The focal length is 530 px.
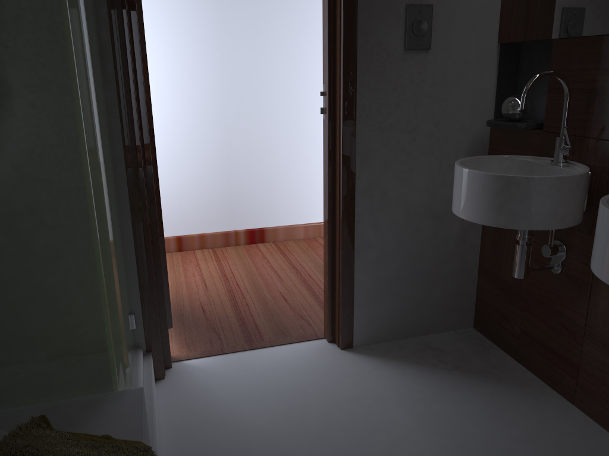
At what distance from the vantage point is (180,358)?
2257 mm

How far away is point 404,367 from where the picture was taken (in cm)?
217

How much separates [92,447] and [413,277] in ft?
5.19

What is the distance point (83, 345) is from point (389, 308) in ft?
4.66

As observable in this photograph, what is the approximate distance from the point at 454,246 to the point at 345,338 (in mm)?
630

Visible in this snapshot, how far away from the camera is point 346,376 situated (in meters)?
2.12

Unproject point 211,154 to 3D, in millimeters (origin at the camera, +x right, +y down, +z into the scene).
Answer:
(-617, -487, 3497)

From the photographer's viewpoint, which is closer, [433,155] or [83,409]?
[83,409]

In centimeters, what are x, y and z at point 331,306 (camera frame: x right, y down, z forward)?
(12, 34, 233)

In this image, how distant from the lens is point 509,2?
2032 mm

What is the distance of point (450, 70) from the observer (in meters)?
2.10

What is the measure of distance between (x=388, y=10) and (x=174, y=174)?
1.95 m

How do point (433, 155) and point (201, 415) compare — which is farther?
point (433, 155)

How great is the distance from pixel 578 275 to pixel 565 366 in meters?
0.36

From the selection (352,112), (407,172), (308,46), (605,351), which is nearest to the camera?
(605,351)

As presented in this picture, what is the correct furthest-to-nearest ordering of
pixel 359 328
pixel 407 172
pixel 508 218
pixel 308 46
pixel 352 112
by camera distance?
1. pixel 308 46
2. pixel 359 328
3. pixel 407 172
4. pixel 352 112
5. pixel 508 218

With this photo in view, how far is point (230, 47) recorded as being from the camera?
3.35 meters

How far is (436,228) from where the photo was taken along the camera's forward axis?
228 cm

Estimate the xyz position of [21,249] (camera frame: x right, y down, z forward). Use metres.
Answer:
(-0.60, 0.05, 1.13)

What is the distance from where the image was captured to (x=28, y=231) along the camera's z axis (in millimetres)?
1120

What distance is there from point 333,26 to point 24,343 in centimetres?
150

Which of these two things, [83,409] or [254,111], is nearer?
[83,409]

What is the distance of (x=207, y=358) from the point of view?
2262mm
